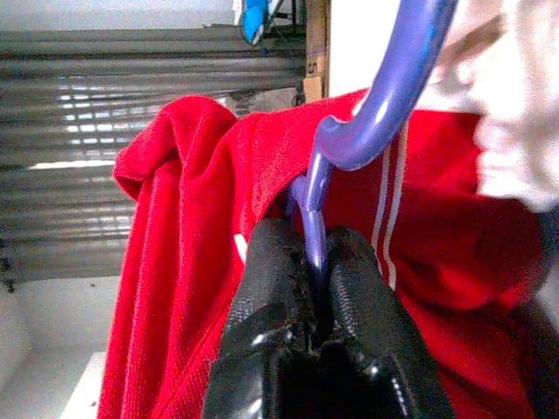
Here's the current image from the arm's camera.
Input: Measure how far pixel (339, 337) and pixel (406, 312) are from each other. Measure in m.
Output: 0.014 m
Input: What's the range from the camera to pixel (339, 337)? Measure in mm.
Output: 59 mm
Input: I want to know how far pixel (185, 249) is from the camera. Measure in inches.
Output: 4.8 in
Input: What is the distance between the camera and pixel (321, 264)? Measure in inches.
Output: 2.8 in
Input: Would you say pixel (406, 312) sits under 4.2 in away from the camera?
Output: yes
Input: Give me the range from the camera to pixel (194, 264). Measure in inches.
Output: 4.6 in
